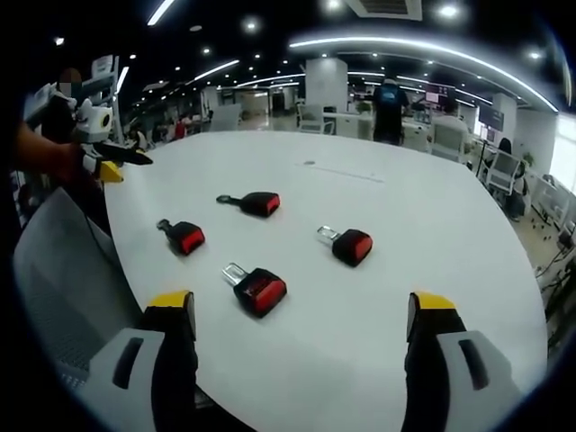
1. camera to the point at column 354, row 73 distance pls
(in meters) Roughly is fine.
4.18 meters.
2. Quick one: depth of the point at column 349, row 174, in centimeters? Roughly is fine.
55 centimeters.
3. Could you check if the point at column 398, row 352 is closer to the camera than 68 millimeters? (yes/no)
No.
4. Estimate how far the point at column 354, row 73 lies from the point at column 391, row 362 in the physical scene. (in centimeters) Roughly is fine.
600 centimeters.
